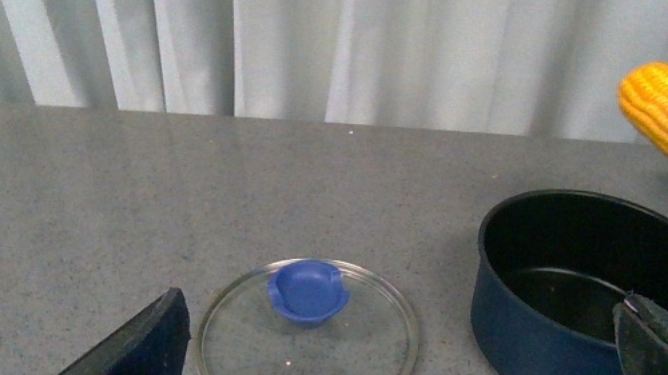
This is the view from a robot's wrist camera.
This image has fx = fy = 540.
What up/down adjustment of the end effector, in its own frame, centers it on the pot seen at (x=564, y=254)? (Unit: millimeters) down 206
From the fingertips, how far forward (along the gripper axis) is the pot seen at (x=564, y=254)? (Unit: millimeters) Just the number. 302
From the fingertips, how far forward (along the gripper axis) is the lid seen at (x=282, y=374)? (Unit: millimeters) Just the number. 189
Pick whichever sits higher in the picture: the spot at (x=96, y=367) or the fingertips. the fingertips
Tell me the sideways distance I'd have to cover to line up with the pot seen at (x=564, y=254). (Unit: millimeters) right 181
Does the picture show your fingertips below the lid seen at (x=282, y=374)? no
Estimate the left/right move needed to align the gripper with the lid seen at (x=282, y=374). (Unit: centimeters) left 5.5
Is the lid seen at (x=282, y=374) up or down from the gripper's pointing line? down
